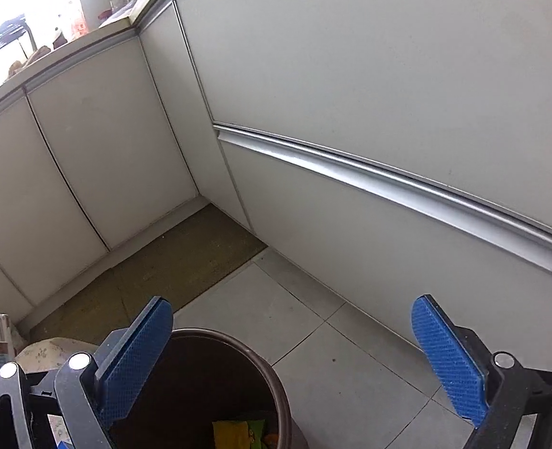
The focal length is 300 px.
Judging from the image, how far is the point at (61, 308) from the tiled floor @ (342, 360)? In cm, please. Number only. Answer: 102.5
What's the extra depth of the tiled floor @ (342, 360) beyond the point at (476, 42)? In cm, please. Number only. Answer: 40.9
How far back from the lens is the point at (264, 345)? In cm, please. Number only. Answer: 63.2
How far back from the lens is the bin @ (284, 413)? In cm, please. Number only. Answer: 24.5
